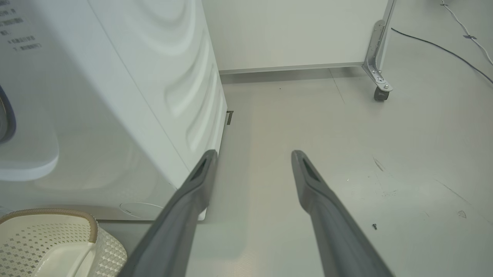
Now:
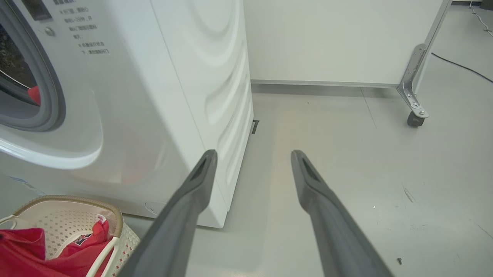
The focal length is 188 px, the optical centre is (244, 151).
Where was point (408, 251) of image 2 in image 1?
[382, 216]
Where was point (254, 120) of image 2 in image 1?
[228, 111]
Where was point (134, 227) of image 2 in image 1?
[113, 232]
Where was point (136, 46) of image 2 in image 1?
[69, 36]
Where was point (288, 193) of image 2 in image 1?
[266, 178]
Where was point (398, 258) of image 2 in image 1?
[373, 224]
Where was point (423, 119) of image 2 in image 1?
[387, 93]
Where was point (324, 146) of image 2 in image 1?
[298, 128]
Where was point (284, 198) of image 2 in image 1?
[263, 183]
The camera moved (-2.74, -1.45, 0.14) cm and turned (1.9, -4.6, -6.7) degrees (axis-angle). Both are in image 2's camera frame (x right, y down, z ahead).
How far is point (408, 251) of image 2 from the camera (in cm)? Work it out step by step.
In image 1: (382, 216)
Lens distortion: too large to triangulate
Depth ≈ 40.1 cm
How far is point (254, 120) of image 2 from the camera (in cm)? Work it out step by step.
In image 1: (228, 111)
Lens distortion: small
Corrected for the turn = (228, 111) rotated by (-1.9, 4.6, 6.7) degrees = (248, 117)
Shift in x = 248 - 254 = -6 px, too small to triangulate
Depth ≈ 78.8 cm
